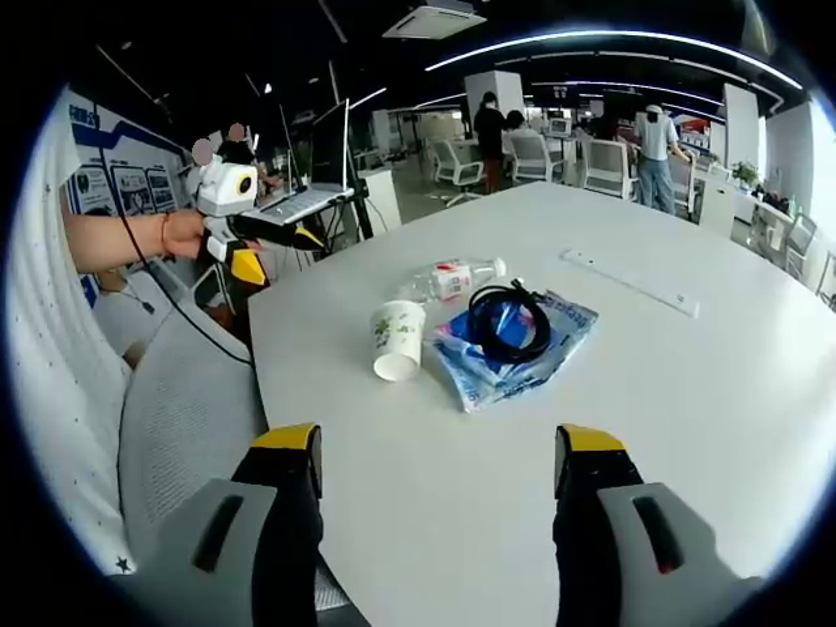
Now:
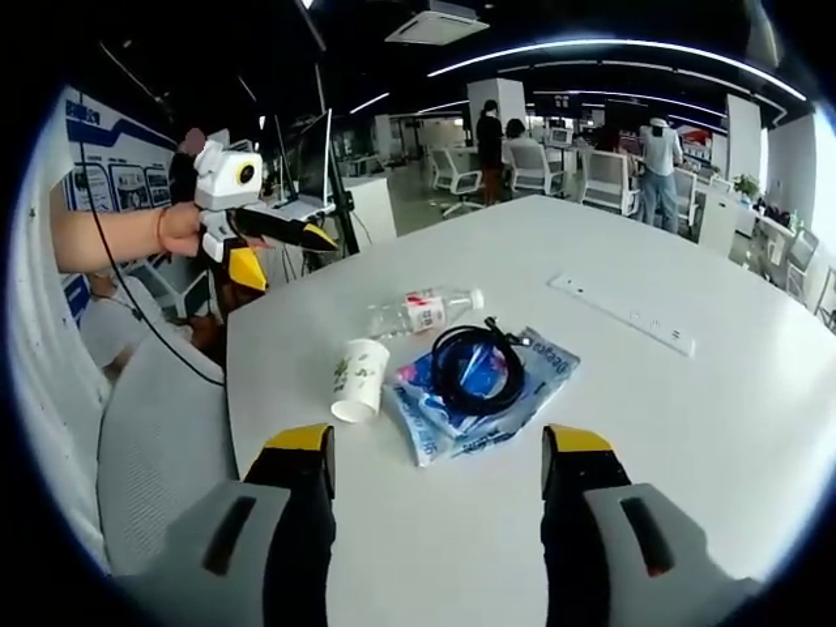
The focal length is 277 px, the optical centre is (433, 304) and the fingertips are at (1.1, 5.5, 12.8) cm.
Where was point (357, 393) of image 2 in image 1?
[400, 347]
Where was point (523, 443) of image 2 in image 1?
[555, 388]
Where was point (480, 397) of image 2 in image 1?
[514, 347]
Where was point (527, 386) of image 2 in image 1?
[553, 340]
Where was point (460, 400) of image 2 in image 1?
[496, 350]
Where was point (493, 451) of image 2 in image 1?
[530, 395]
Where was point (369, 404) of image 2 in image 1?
[412, 357]
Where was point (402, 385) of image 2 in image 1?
[442, 341]
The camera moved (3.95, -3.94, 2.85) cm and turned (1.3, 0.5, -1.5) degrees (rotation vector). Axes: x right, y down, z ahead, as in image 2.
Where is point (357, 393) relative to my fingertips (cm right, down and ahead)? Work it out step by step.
Match in image 1: (400, 347)
Lens distortion: too large to triangulate
Depth ≈ 26.5 cm
Right of the camera ≈ -7.8 cm
Down from the camera ≈ 9.2 cm
From the fingertips = (right, down, depth) - fingertips = (-7.8, 9.2, 26.5) - (1.1, 5.5, 12.8) = (-8.9, 3.7, 13.7) cm
Between the fingers? no
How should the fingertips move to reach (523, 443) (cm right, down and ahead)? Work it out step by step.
Match in image 1: (555, 388)
Lens distortion: too large to triangulate
Depth ≈ 24.6 cm
Right of the camera ≈ 9.1 cm
Down from the camera ≈ 14.2 cm
From the fingertips = (right, down, depth) - fingertips = (9.1, 14.2, 24.6) - (1.1, 5.5, 12.8) = (8.0, 8.7, 11.8) cm
Between the fingers? no
